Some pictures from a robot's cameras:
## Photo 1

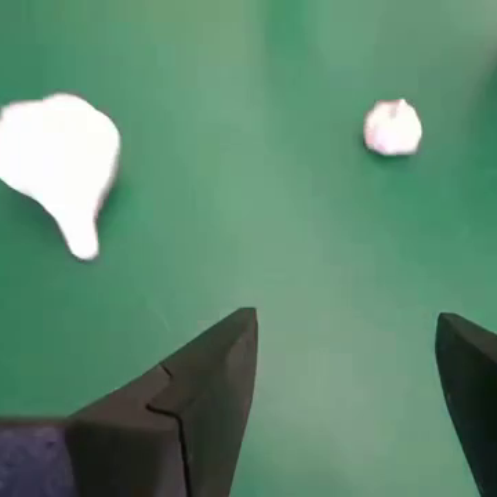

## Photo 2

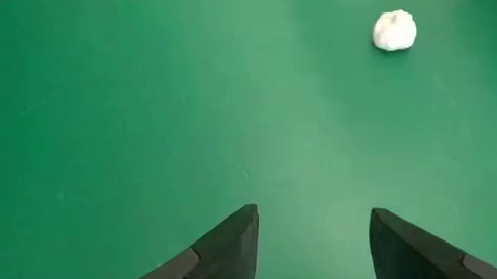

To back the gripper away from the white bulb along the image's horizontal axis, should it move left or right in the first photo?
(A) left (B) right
(B) right

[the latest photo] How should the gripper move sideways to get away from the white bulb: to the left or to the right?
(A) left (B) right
(A) left

